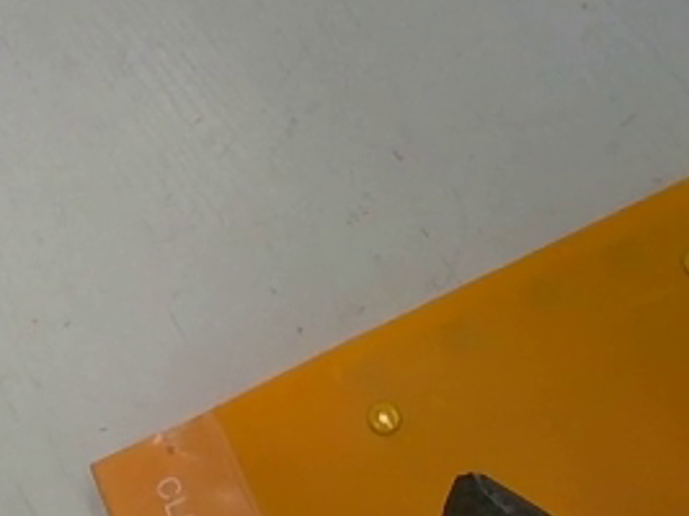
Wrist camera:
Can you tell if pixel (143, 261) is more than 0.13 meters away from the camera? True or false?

true

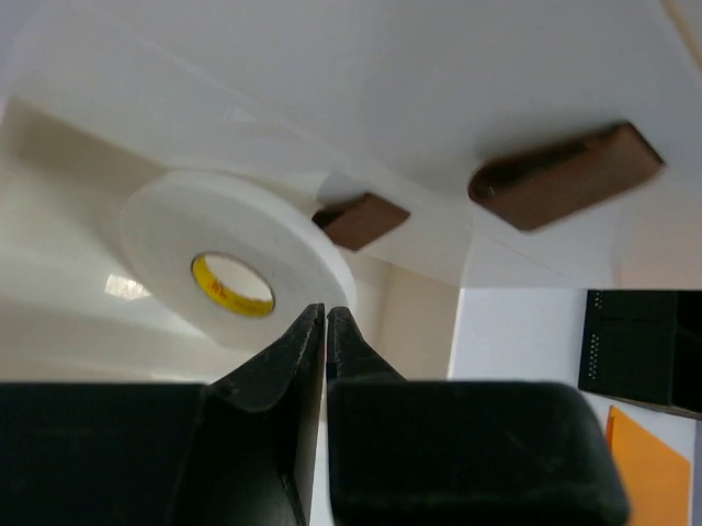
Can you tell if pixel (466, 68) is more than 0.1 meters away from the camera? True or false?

false

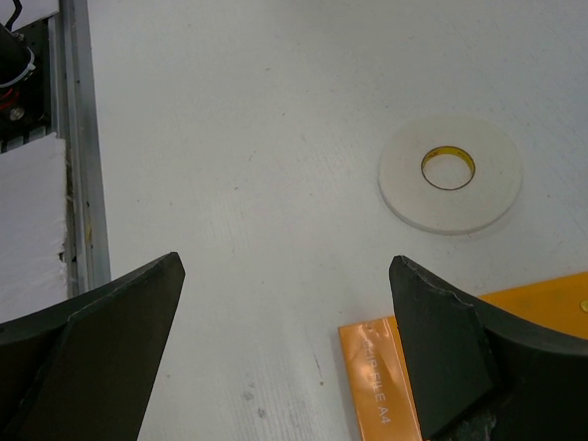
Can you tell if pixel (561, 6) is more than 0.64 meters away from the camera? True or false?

false

